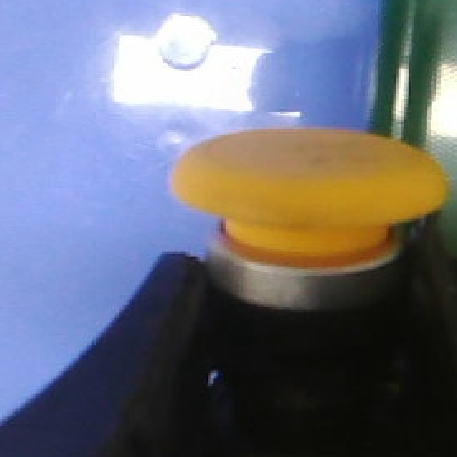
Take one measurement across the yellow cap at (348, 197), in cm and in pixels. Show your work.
Actual size: about 3.9 cm
Endpoints: (179, 197), (446, 197)
Size in pixels = 446 - 179 = 267 px
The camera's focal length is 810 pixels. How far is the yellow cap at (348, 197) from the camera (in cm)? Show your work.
Distance from the camera = focal length * actual size / size in pixels = 810 * 3.9 / 267 = 11.8 cm
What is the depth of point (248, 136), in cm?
13.4
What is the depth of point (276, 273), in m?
0.109
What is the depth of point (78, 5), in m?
0.234
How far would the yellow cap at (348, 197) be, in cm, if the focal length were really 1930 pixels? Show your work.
Distance from the camera = focal length * actual size / size in pixels = 1930 * 3.9 / 267 = 28.2 cm
